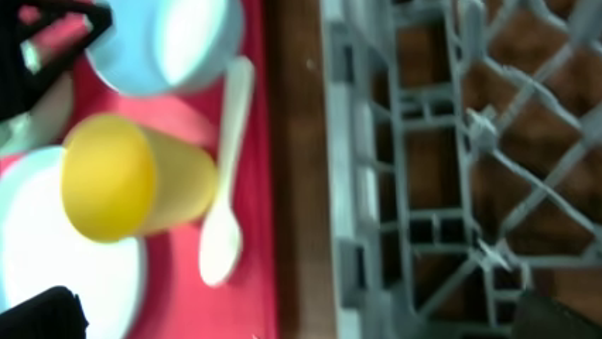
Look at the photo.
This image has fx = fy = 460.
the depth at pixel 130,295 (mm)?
I'd say 339 millimeters.

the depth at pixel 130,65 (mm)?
I'd say 335 millimeters.

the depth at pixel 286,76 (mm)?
I'd say 318 millimeters.

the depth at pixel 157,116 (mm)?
I'd say 356 millimeters.

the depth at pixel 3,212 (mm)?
I'd say 396 millimeters.

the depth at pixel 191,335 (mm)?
I'd say 332 millimeters.

